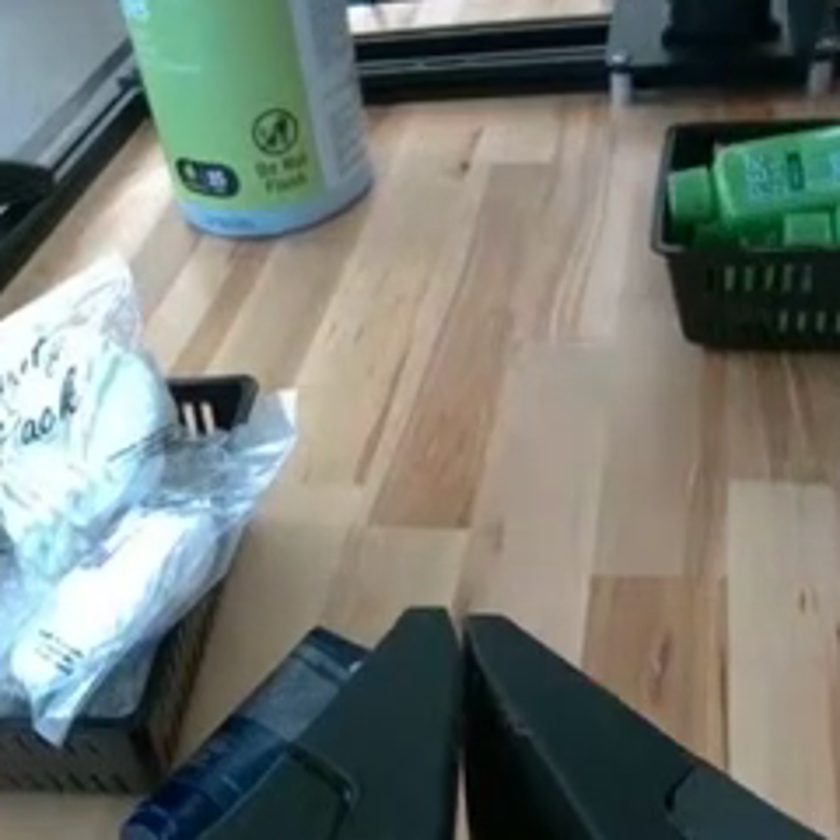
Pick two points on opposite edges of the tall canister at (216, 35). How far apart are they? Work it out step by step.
Actual size ≈ 10.4 cm
Edge pixels: (135, 48), (343, 16)
Apparent size = √((343 - 135)² + (48 - 16)²) = 210 px
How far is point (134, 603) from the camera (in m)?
0.306
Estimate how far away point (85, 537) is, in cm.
35.7
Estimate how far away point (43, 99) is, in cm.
347.8
